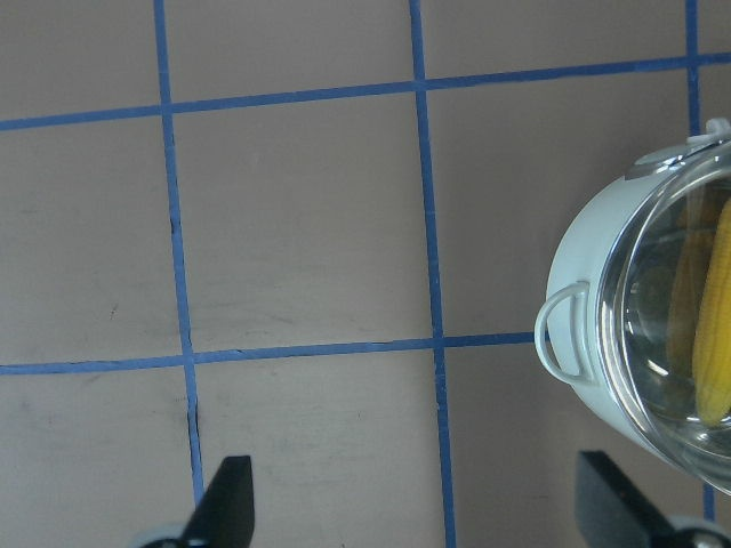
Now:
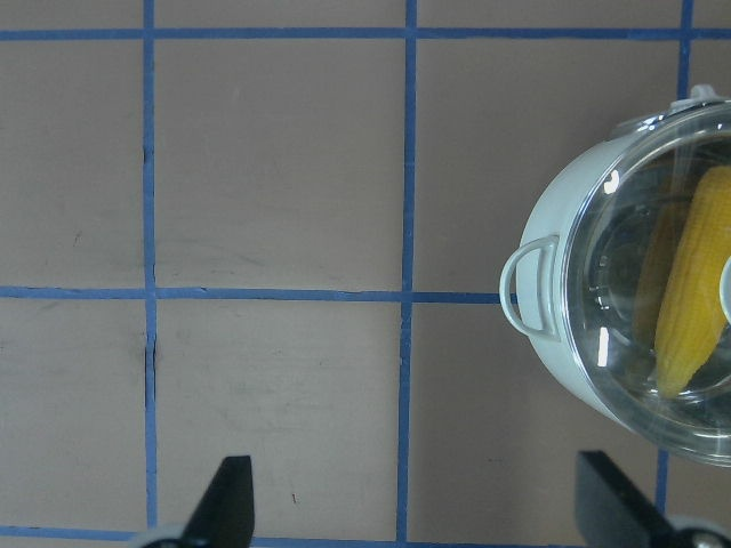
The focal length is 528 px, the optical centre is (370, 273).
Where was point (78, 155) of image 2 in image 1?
[108, 232]
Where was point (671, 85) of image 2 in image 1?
[682, 113]
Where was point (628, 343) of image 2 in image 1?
[664, 372]
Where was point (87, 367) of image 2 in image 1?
[132, 435]
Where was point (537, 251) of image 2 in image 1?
[568, 299]
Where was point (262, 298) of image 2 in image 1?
[296, 355]
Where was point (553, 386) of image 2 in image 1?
[592, 419]
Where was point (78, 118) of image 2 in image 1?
[105, 196]
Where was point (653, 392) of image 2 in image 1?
[692, 420]
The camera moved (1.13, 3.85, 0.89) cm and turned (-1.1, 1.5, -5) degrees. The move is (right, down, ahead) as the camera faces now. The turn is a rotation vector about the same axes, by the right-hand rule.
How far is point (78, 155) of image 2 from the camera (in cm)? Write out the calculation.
Match in image 1: (108, 232)
Lens distortion: small
Corrected for the turn = (108, 232) rotated by (1.1, -1.5, 5) degrees = (95, 198)
Shift in y = 198 − 155 = 43 px
Pixels from centre = 198 − 273 = -75 px
Depth = (focal length × move down − pixels from centre × move ahead) / shift = (528 × 3.85 − (-75) × 0.89) / 43 = (2032.8 − (-66.75)) / 43 = 2099.55 / 43 = 48.8 cm
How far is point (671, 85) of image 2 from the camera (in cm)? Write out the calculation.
Match in image 1: (682, 113)
Lens distortion: small
Corrected for the turn = (682, 113) rotated by (1.1, -1.5, 5) degrees = (678, 131)
Shift in y = 131 − 85 = 46 px
Pixels from centre = 131 − 273 = -142 px
Depth = (focal length × move down − pixels from centre × move ahead) / shift = (528 × 3.85 − (-142) × 0.89) / 46 = (2032.8 − (-126.38)) / 46 = 2159.18 / 46 = 46.9 cm
